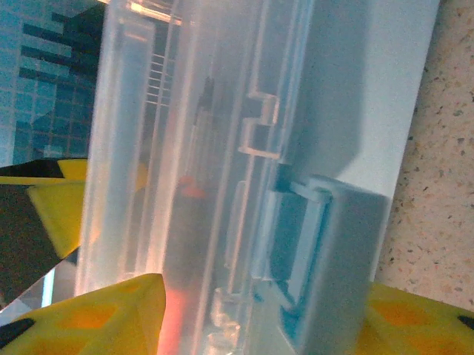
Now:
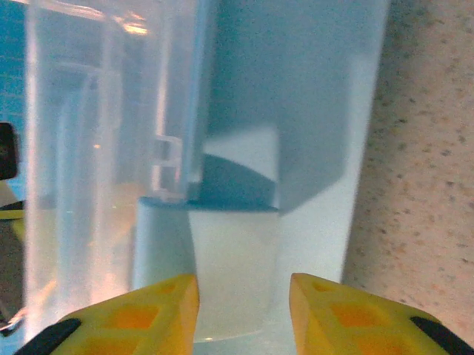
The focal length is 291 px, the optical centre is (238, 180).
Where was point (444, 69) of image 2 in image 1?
[459, 39]
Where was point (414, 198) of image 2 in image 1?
[423, 156]
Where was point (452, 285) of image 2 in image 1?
[458, 228]
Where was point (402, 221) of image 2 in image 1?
[410, 178]
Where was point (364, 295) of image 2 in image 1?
on the gripper
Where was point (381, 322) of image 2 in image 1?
on the gripper
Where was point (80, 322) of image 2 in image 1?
on the gripper
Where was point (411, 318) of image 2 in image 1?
on the gripper
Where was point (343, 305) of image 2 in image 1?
on the gripper
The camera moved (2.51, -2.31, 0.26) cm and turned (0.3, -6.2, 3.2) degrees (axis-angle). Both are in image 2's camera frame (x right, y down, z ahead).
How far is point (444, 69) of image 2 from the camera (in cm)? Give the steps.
Match in image 1: (459, 39)
Lens distortion: small
With the camera's turn undone = (459, 39) rotated by (-0.3, 6.2, -3.2) degrees = (503, 14)
Parallax in x = 503 - 444 = 59 px
Pixels from centre = 503 - 238 = 265 px
Depth = (focal length * move right - pixels from centre * move ahead) / parallax = (291 * 2.51 - 265 * 0.26) / 59 = (730.41 - 68.9) / 59 = 661.51 / 59 = 11.2 cm
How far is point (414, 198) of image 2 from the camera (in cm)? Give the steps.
Match in image 1: (423, 156)
Lens distortion: small
With the camera's turn undone = (423, 156) rotated by (-0.3, 6.2, -3.2) degrees = (469, 144)
Parallax in x = 469 - 414 = 55 px
Pixels from centre = 469 - 238 = 231 px
Depth = (focal length * move right - pixels from centre * move ahead) / parallax = (291 * 2.51 - 231 * 0.26) / 55 = (730.41 - 60.06) / 55 = 670.35 / 55 = 12.2 cm
